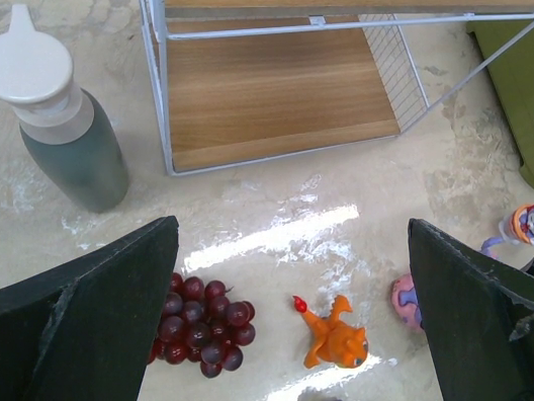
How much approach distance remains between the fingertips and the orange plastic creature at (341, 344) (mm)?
Approx. 37 millimetres.

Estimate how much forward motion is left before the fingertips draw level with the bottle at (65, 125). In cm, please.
Approx. 11.5 centimetres.

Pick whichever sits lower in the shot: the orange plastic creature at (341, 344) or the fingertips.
The orange plastic creature at (341, 344).

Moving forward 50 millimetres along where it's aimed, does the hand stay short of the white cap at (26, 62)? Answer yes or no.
Yes.

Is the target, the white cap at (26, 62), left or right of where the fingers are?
Left.

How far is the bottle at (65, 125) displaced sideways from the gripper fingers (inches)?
6.3 inches to the left.

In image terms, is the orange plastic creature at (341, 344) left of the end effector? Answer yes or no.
No.

